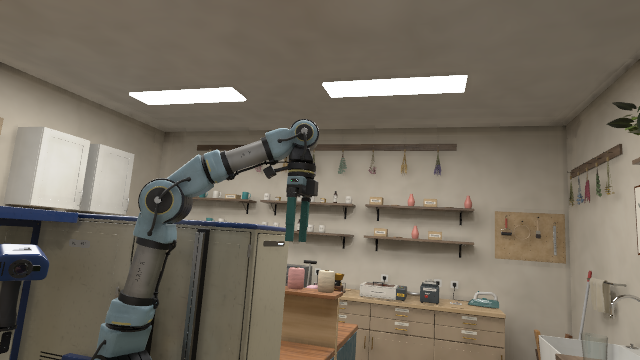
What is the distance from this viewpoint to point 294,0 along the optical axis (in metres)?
2.253

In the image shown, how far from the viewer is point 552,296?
3.877m

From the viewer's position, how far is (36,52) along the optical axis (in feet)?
10.494

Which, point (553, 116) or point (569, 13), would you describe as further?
point (553, 116)

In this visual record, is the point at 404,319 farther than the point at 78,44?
Yes

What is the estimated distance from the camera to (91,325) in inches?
42.99

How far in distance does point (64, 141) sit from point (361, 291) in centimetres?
325.2

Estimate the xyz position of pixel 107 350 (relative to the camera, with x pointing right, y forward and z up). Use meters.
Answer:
(-0.454, 0.820, -0.364)

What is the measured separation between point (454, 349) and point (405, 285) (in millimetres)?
920

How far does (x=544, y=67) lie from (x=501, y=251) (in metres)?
2.011

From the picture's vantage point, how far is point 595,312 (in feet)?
10.672

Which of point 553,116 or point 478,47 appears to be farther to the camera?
point 553,116

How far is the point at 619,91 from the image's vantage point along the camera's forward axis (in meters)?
2.918

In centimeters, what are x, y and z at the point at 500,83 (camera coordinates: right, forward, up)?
(149.4, 318.1, 79.9)

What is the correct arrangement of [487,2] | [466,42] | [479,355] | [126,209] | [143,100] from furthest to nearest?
1. [126,209]
2. [143,100]
3. [479,355]
4. [466,42]
5. [487,2]

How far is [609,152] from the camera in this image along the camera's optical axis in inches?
116.66

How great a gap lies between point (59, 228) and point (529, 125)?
436.3cm

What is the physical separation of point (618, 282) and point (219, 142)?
451.5 centimetres

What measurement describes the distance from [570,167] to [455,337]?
6.886ft

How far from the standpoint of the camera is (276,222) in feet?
15.882

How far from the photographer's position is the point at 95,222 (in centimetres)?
114.9

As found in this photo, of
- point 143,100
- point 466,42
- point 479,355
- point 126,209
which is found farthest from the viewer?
point 126,209

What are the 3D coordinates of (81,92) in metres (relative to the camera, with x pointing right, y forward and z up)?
(-2.552, 4.111, 0.936)
